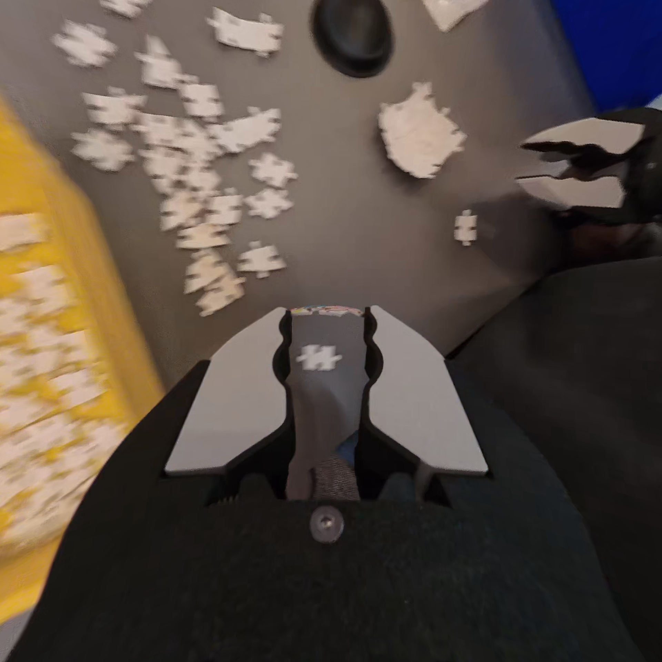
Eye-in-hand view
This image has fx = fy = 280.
What's the depth to the spot at (124, 143)?
A) 54 cm
B) 36 cm
C) 24 cm
D) 16 cm
C
Nearer to camera: the spot at (134, 10), or the spot at (491, 636)?
A) the spot at (134, 10)
B) the spot at (491, 636)
B
What's the camera's distance to the spot at (61, 370)?
A) 92 cm
B) 46 cm
C) 23 cm
C
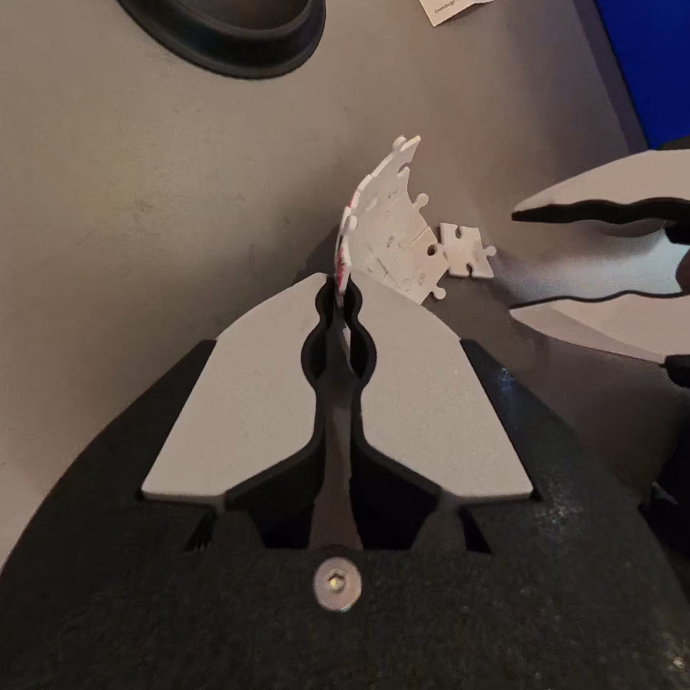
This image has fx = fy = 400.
What's the depth to the spot at (217, 183)?
A) 21 cm
B) 30 cm
C) 44 cm
D) 15 cm
D
Nearer to camera: the spot at (0, 314), or the spot at (418, 24)?
A) the spot at (418, 24)
B) the spot at (0, 314)
B
What's the camera's distance to the spot at (71, 88)?
A) 8 cm
B) 12 cm
B
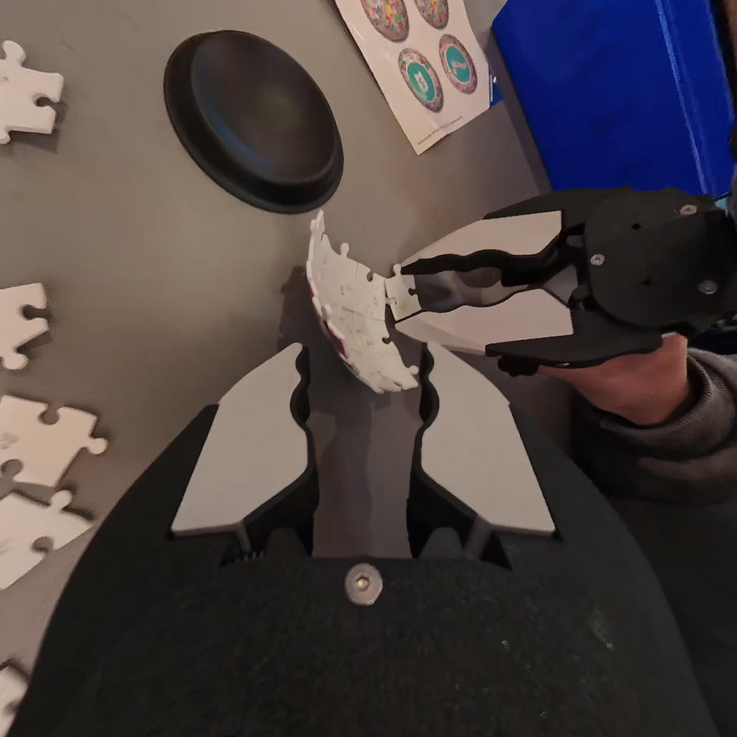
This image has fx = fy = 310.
What's the depth to the spot at (197, 63)?
A) 14 cm
B) 26 cm
C) 49 cm
A
What's the camera's distance to the spot at (288, 165)?
A) 8 cm
B) 16 cm
C) 33 cm
B
